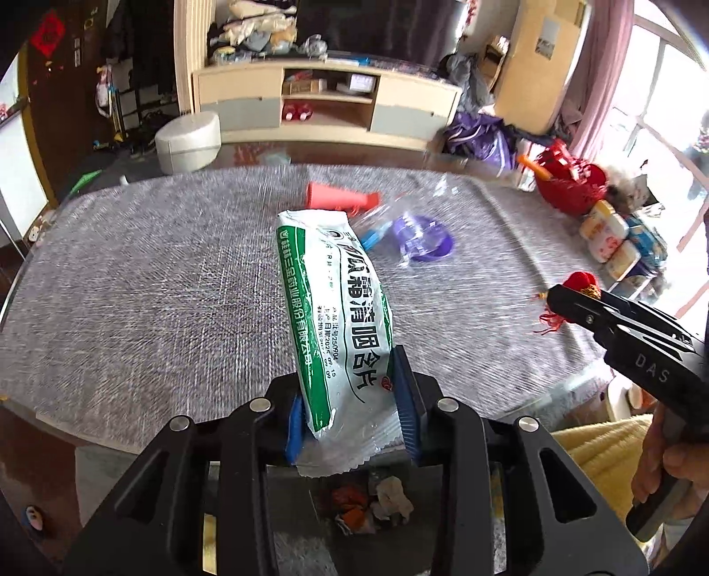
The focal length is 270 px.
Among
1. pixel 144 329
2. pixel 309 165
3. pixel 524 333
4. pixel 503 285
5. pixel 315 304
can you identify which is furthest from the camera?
pixel 309 165

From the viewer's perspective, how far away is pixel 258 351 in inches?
8.16

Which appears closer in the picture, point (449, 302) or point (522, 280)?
point (449, 302)

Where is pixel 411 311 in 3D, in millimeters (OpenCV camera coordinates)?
(53, 25, 256)

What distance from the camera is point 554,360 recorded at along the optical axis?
240 millimetres

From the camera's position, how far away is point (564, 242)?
0.407m

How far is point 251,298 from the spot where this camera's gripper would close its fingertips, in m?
0.145

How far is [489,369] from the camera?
0.225 m

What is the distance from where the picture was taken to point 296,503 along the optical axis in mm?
390

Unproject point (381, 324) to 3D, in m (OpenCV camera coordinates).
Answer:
(0.011, 0.017, 0.114)

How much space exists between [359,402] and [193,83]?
1.593 m

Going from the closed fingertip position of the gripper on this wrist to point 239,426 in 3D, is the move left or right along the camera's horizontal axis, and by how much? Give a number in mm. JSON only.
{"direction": "left", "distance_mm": 32}

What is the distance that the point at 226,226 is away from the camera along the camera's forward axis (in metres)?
0.291

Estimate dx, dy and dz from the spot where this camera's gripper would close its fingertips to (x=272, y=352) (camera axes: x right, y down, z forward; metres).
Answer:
(-0.067, 0.020, 0.078)

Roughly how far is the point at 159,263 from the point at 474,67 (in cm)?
197.1

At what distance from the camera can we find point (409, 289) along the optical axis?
0.895ft

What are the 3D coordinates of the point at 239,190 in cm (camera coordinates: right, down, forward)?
(-16.1, -13.1, 33.8)

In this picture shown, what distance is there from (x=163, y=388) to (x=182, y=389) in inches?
0.74

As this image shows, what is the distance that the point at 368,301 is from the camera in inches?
4.48

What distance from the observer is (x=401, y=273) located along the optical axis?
0.285 metres

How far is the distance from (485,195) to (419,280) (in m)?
0.271

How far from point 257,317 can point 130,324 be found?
135mm

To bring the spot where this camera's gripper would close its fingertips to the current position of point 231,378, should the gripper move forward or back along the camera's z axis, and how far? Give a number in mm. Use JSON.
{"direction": "forward", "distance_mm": 58}

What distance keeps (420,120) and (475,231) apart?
130.9 cm

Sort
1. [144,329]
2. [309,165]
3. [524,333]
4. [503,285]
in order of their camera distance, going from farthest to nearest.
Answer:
[309,165]
[503,285]
[524,333]
[144,329]

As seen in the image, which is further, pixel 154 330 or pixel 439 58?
pixel 439 58

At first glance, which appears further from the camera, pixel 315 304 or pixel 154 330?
pixel 154 330
